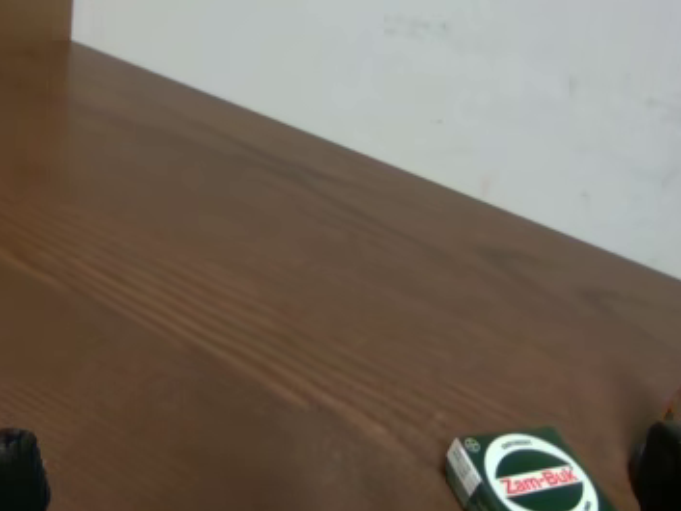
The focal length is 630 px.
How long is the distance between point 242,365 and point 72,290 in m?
0.112

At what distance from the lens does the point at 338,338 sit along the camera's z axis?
1.284ft

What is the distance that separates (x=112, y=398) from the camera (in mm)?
309

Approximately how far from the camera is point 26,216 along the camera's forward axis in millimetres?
414

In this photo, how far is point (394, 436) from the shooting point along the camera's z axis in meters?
0.336

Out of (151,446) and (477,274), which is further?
(477,274)

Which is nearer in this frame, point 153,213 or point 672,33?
point 153,213

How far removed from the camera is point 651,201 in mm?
566

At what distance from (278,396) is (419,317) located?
0.437 feet

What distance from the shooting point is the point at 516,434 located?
12.77 inches

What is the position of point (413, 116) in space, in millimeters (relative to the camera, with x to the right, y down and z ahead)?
(71, -135, 610)

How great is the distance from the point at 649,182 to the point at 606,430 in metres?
0.271

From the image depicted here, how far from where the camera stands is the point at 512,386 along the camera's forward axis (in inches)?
15.65

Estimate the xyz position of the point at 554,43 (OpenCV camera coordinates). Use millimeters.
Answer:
(185, -183, 538)

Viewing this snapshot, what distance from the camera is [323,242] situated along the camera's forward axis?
0.482m

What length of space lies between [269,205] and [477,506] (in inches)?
11.52

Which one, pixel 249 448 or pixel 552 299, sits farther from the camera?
pixel 552 299

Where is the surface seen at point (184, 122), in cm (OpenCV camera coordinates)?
(-15.2, -12.9, 60.3)

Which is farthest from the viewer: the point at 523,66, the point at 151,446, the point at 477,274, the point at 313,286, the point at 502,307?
the point at 523,66

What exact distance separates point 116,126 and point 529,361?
40.2 cm

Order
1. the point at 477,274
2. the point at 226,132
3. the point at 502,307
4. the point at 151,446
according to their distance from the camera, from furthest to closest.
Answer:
the point at 226,132 > the point at 477,274 > the point at 502,307 > the point at 151,446

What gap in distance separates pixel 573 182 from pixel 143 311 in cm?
40.9

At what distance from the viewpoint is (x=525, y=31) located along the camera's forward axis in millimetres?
542
